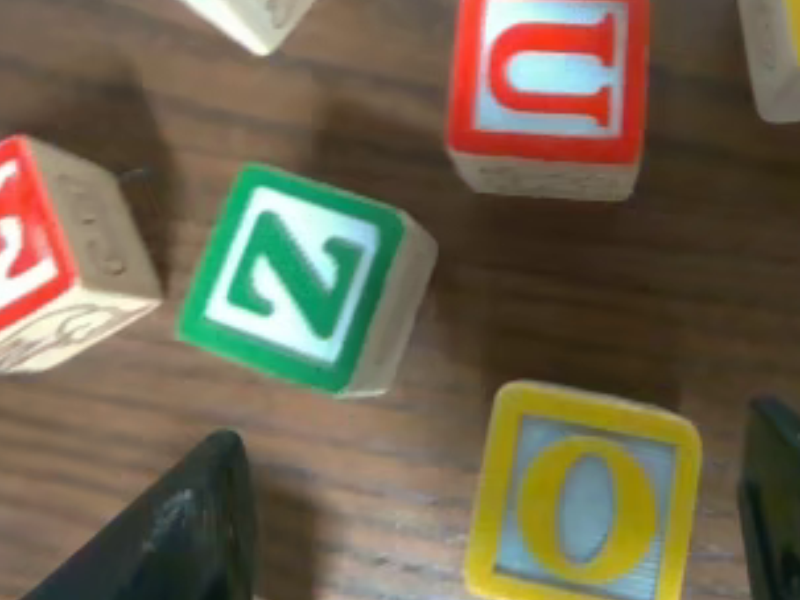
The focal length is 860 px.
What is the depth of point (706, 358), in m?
0.15
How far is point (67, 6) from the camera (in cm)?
18.4
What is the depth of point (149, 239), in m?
0.17
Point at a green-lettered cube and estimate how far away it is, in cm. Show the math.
Position in the image: (307, 292)
Edge pixels: (277, 377), (341, 192)
Span in pixels = sqrt((341 - 277)^2 + (377 - 192)^2) = 196 px
Actual span: about 3.0 cm
Distance = focal length * actual span / span in pixels = 860 * 3.0 / 196 = 13.2 cm
